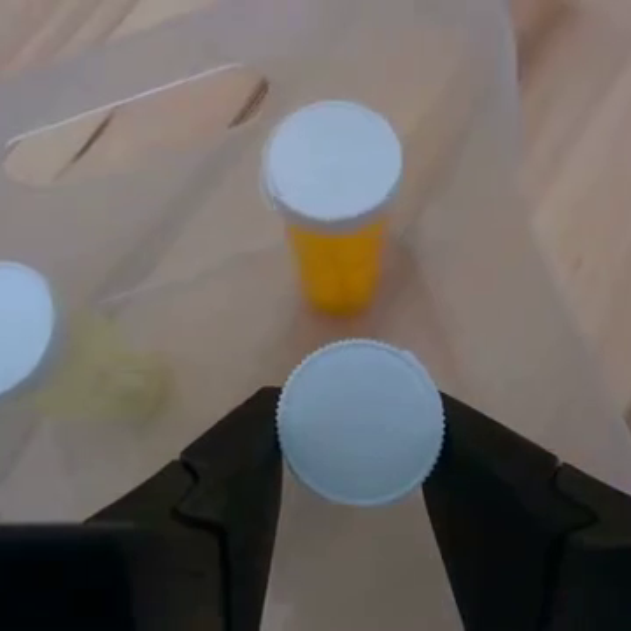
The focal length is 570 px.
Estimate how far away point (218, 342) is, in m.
0.163
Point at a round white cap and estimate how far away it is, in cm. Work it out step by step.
Pixel: (361, 418)
Opposite edges: (277, 423), (444, 423)
Span in the image = 444 - 277 = 167 px
Physical span ≈ 2.6 cm
Depth = focal length · physical span / span in the image = 570 · 2.6 / 167 = 8.9 cm
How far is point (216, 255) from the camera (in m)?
0.171
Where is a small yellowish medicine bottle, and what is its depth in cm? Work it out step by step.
Pixel: (333, 149)
Opposite edges: (265, 192), (386, 217)
Span in the image = √((386 - 265)² + (217 - 192)²) = 124 px
Physical span ≈ 2.3 cm
Depth = focal length · physical span / span in the image = 570 · 2.3 / 124 = 10.6 cm
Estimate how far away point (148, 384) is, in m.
0.160
